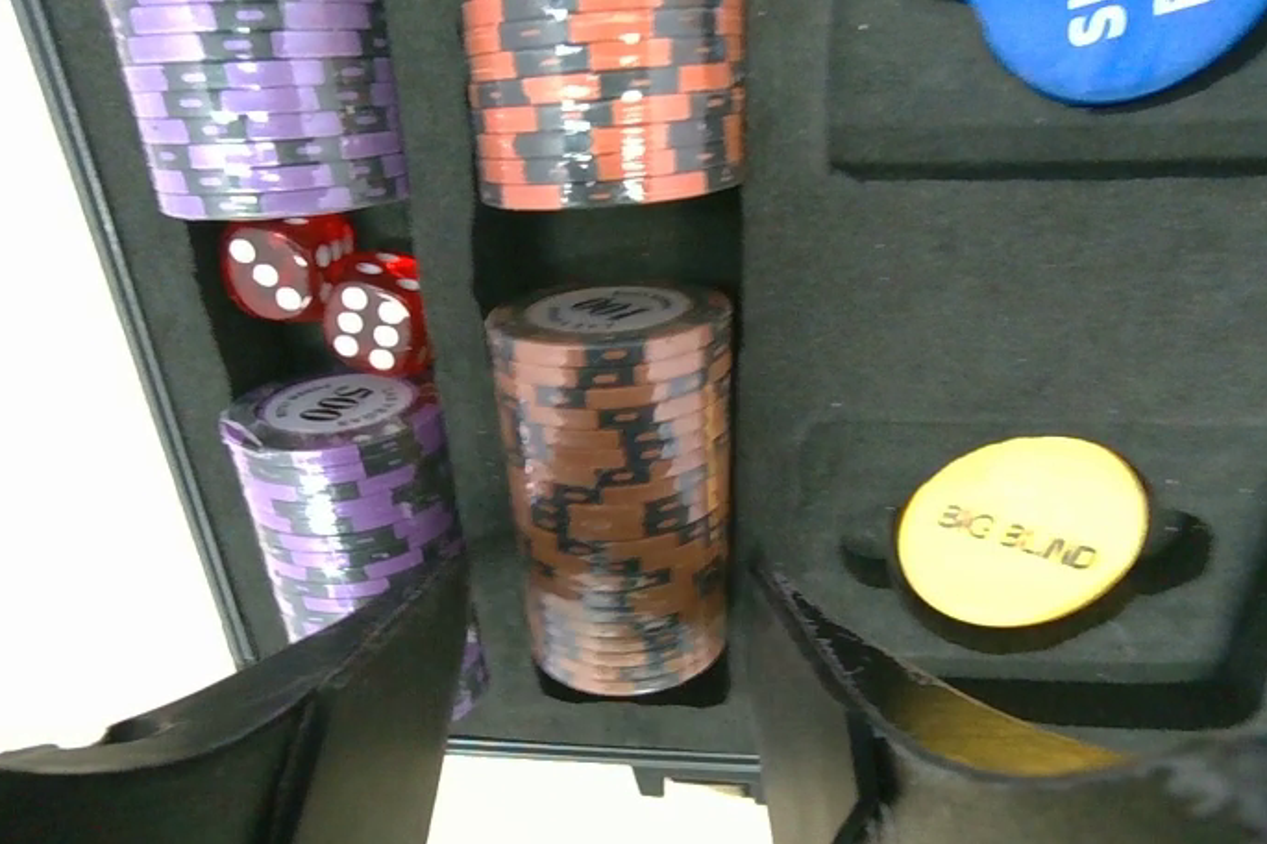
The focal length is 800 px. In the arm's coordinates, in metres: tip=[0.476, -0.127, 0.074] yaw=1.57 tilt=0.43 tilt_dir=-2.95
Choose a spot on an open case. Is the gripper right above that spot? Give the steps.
Open case: pixel (960, 271)
Where the gripper would land: (605, 572)
Error right in the image ≈ 0.056 m
Error up in the image ≈ 0.057 m
Image right, in the arm's axes = (cos(yaw), sin(yaw)) = (cos(1.57), sin(1.57)) = (0.001, 1.000)
Image up, in the arm's axes = (-sin(yaw), cos(yaw)) = (-1.000, 0.001)
Move = error right × image right + error up × image up = 0.056 × (0.001, 1.000) + 0.057 × (-1.000, 0.001) = (-0.057, 0.056) m
Goal = tip + move = (0.476, -0.127) + (-0.057, 0.056) = (0.419, -0.071) m
Distance to move = √((-0.057)² + 0.056²) = 0.080 m
Lined up (within 0.02 m)? 0.080 ≥ 0.02, so no
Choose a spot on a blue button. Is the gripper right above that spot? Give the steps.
Blue button: pixel (1129, 30)
Where the gripper would land: (605, 572)
Error right in the image ≈ 0.080 m
Error up in the image ≈ 0.091 m
Image right, in the arm's axes = (cos(yaw), sin(yaw)) = (cos(1.57), sin(1.57)) = (0.001, 1.000)
Image up, in the arm's axes = (-sin(yaw), cos(yaw)) = (-1.000, 0.001)
Move = error right × image right + error up × image up = 0.080 × (0.001, 1.000) + 0.091 × (-1.000, 0.001) = (-0.091, 0.080) m
Goal = tip + move = (0.476, -0.127) + (-0.091, 0.080) = (0.385, -0.047) m
Distance to move = √((-0.091)² + 0.080²) = 0.121 m
Lined up (within 0.02 m)? 0.121 ≥ 0.02, so no
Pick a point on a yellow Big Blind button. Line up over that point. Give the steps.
Yellow Big Blind button: pixel (1021, 530)
Where the gripper would land: (605, 572)
Error right in the image ≈ 0.083 m
Error up in the image ≈ 0.001 m
Image right, in the arm's axes = (cos(yaw), sin(yaw)) = (cos(1.57), sin(1.57)) = (0.001, 1.000)
Image up, in the arm's axes = (-sin(yaw), cos(yaw)) = (-1.000, 0.001)
Move = error right × image right + error up × image up = 0.083 × (0.001, 1.000) + 0.001 × (-1.000, 0.001) = (-0.001, 0.083) m
Goal = tip + move = (0.476, -0.127) + (-0.001, 0.083) = (0.475, -0.044) m
Distance to move = √((-0.001)² + 0.083²) = 0.083 m
Lined up already (within 0.02 m)? 0.083 ≥ 0.02, so no
